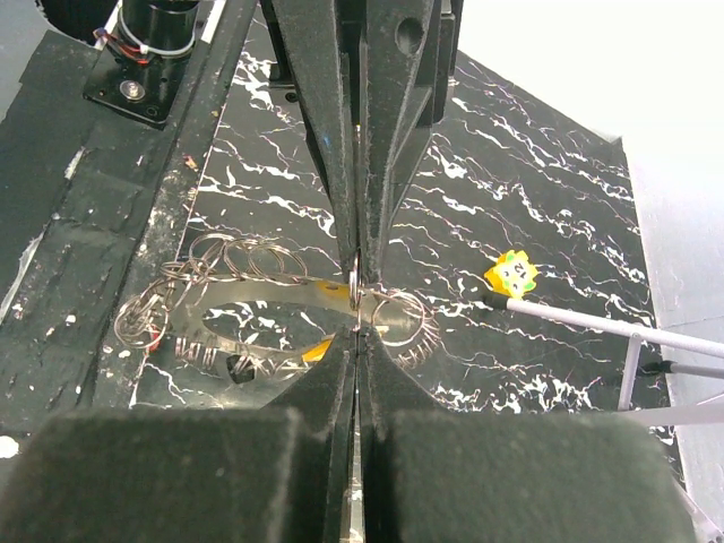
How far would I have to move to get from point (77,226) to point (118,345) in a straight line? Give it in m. ~0.100 meters
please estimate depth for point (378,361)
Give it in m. ~0.107 meters
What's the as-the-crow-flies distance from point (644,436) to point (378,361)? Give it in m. ~0.078 meters
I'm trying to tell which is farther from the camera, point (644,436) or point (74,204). Point (74,204)
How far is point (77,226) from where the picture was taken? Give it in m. ~0.348 meters
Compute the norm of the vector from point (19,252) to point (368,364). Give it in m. ~0.335 meters
